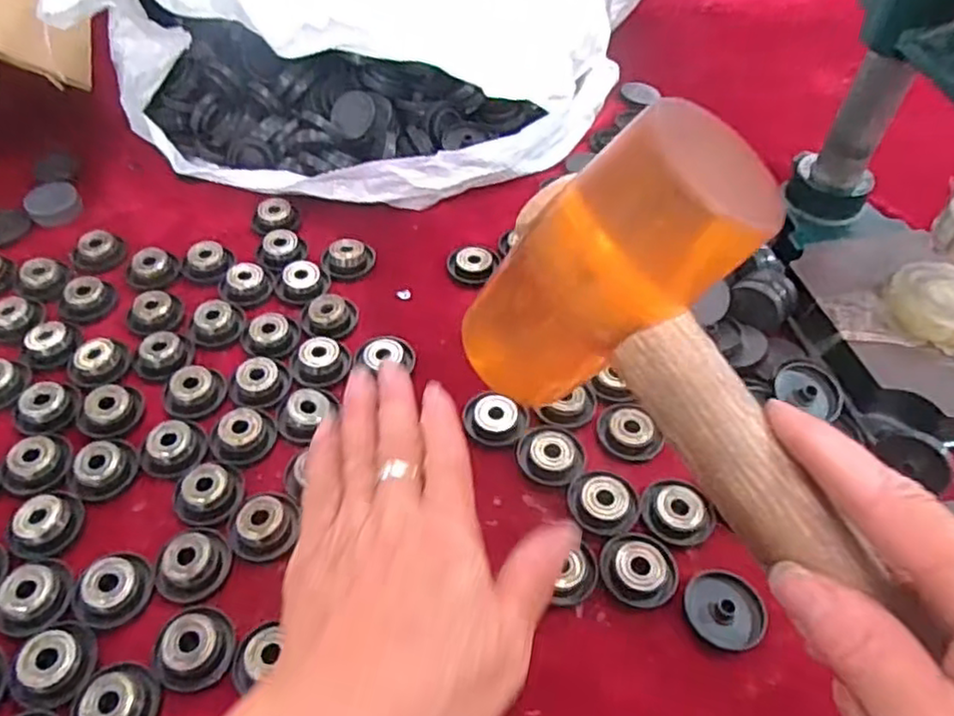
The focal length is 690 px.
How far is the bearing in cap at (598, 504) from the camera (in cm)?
32.4
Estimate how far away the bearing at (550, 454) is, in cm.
34.0
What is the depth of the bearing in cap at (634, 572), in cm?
30.3
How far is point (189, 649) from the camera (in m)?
0.274
